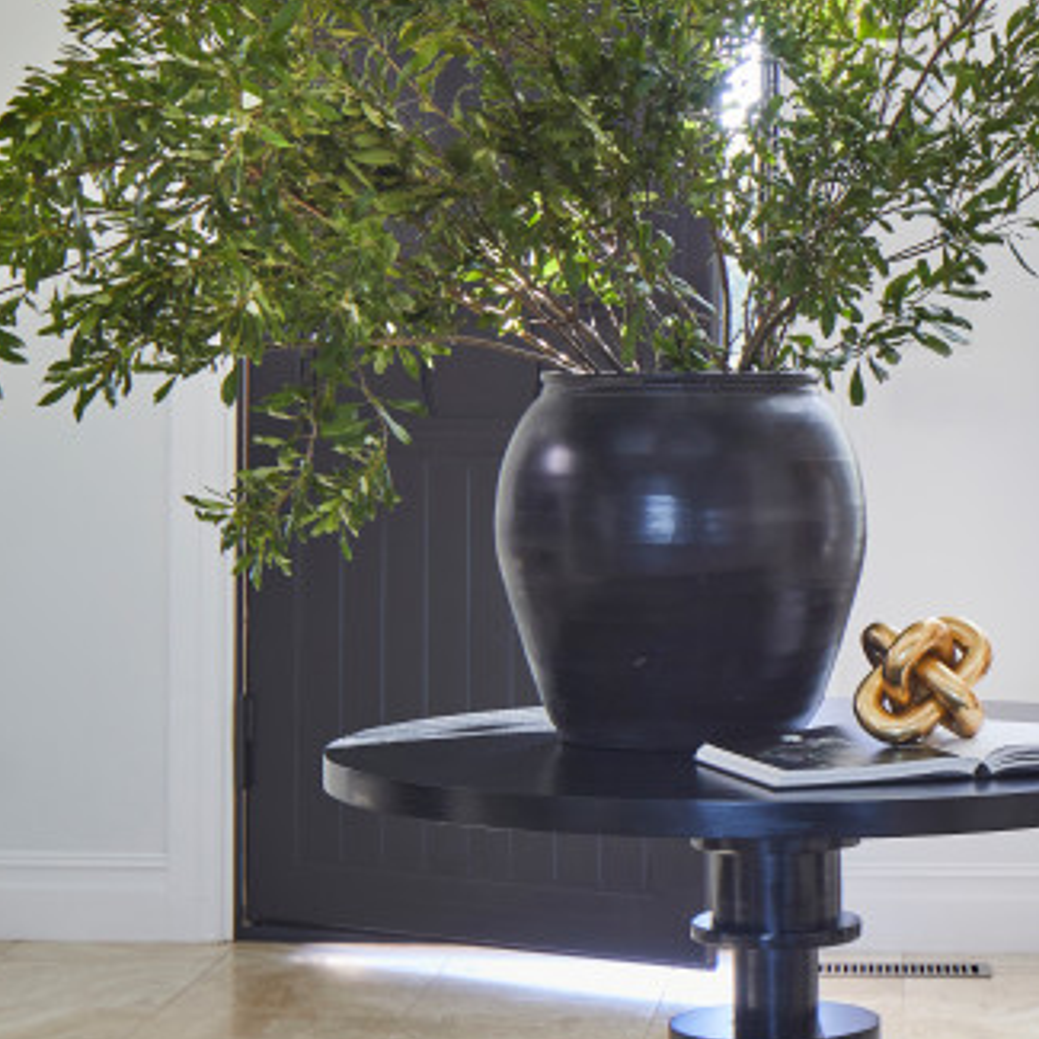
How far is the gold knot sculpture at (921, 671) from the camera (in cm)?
271.3
